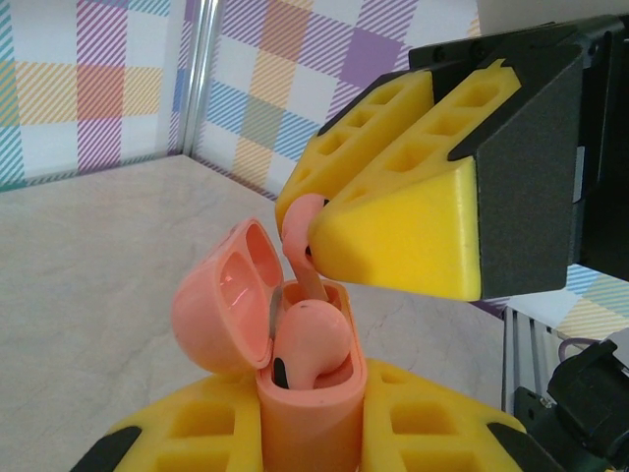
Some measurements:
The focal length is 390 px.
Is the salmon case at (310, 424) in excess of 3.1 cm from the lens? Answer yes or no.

Yes.

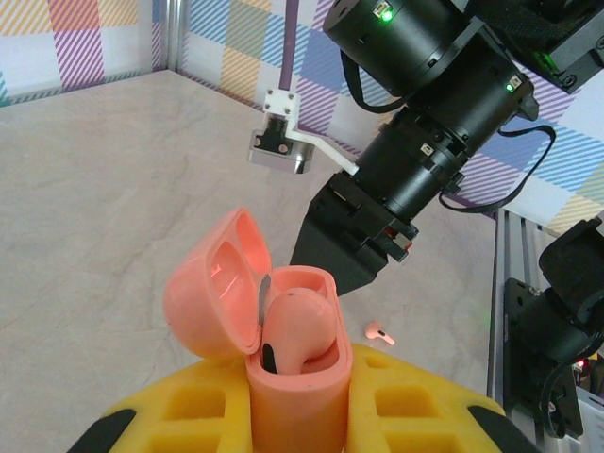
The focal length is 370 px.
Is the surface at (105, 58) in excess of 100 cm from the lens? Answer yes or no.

No.

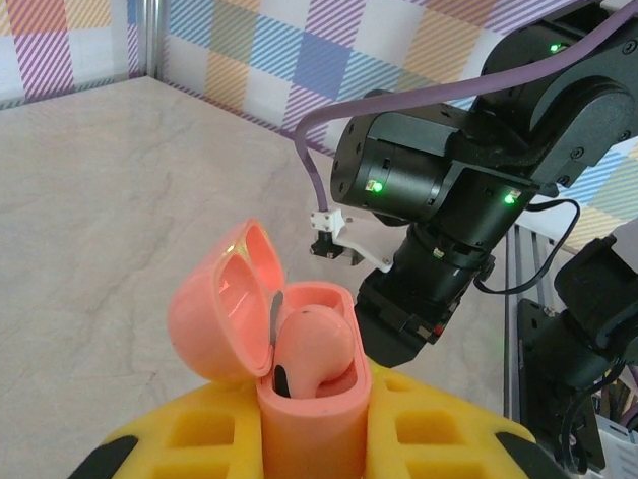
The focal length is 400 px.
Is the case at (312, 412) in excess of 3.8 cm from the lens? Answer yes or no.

Yes.

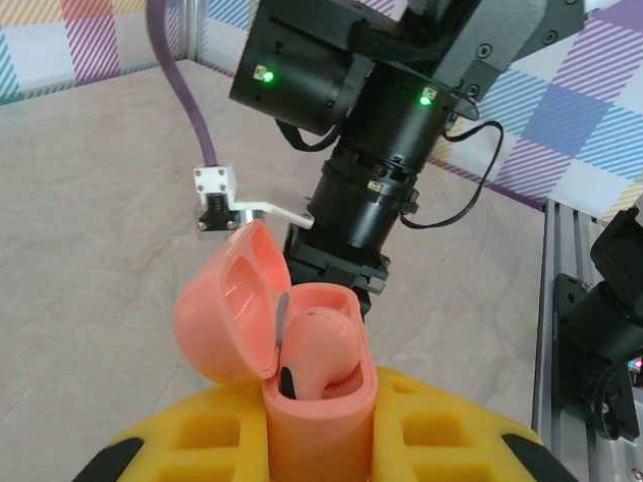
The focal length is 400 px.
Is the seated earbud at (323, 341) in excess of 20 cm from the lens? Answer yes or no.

No.

